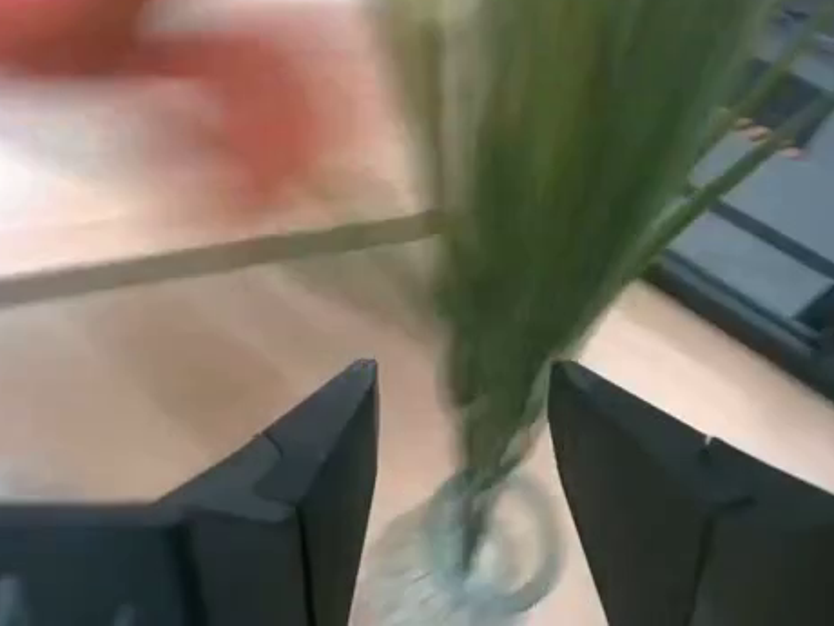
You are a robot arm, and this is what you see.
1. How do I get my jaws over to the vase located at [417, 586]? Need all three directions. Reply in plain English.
Shift 0.4 cm left, 14.9 cm down and 9.6 cm forward.
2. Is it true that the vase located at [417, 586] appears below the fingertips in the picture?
Yes.
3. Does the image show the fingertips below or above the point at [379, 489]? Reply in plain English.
The fingertips appear above the point at [379, 489] in the image.
